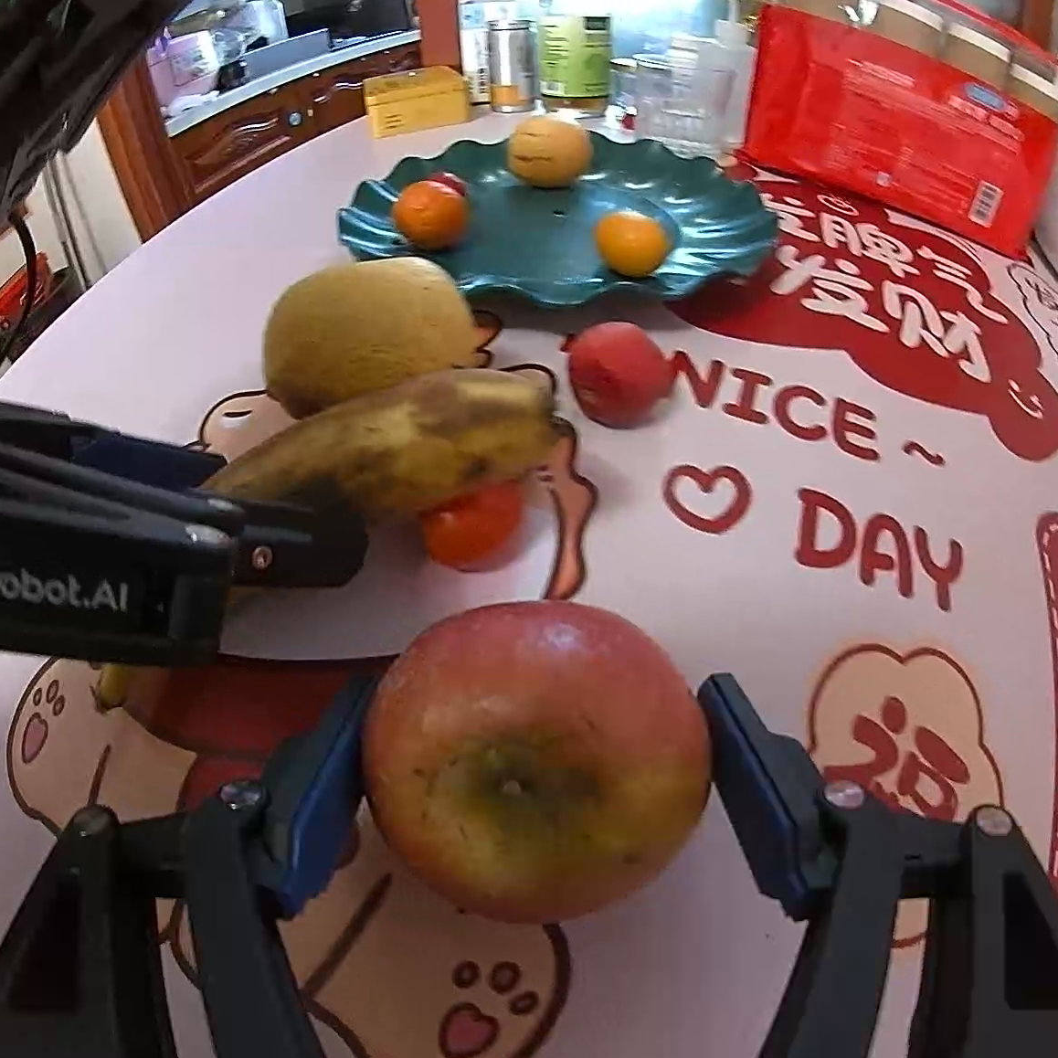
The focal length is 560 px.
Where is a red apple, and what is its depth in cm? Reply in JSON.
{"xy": [534, 755], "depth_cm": 8.3}
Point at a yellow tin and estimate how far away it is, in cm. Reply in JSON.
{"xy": [415, 101], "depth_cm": 41.9}
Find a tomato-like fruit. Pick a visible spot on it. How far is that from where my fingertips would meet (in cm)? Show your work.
Where the fingertips would meet: pixel (545, 688), depth ≈ 12.9 cm
Tomato-like fruit: pixel (470, 522), depth ≈ 15.1 cm
Ahead = object depth − fingertip depth = 15.1 − 12.9 = 2.2 cm
Right of the fingertips ≈ -2.0 cm
Down from the fingertips ≈ -4.0 cm
Total distance = √(ahead² + right² + down²) = √(2.2² + (-2.0)² + (-4.0)²) = 5.0 cm
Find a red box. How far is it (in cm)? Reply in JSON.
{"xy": [894, 123], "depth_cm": 27.9}
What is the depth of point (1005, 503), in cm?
17.6
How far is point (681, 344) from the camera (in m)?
0.224
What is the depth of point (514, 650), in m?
0.092
